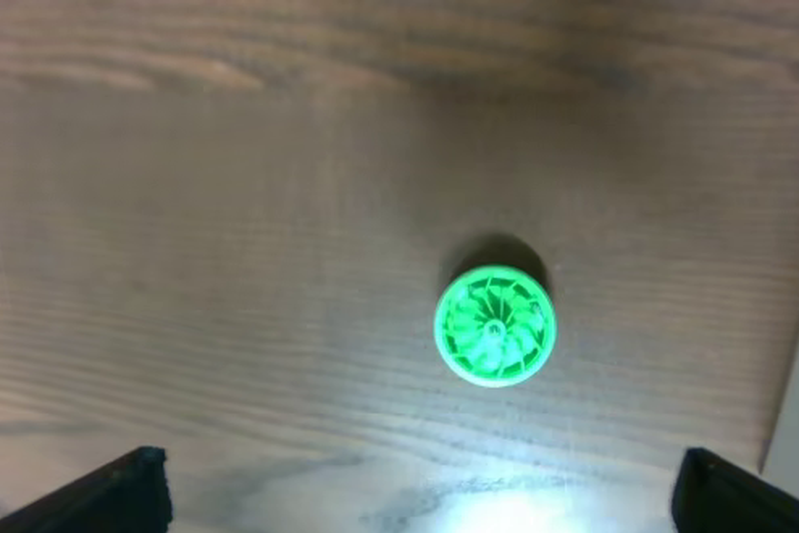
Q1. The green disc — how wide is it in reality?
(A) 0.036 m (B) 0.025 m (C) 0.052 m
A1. (C) 0.052 m

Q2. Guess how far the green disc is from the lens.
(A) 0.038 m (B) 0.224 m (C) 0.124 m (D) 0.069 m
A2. (B) 0.224 m

